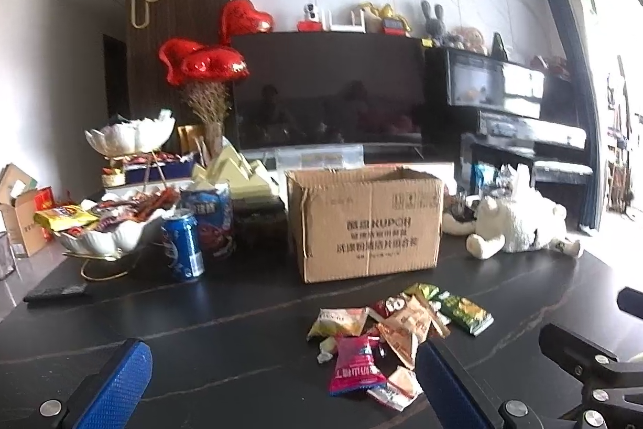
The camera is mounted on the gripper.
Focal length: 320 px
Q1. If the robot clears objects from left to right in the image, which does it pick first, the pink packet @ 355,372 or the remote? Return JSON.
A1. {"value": "the remote"}

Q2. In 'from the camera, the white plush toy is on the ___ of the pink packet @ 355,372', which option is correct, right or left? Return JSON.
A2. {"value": "right"}

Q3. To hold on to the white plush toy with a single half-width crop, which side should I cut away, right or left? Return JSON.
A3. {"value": "left"}

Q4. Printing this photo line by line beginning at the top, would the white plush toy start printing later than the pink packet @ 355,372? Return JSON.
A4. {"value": "no"}

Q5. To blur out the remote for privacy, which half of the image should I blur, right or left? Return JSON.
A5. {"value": "left"}

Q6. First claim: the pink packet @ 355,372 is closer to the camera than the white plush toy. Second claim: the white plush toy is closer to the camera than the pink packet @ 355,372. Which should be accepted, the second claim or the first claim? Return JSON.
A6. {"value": "the first claim"}

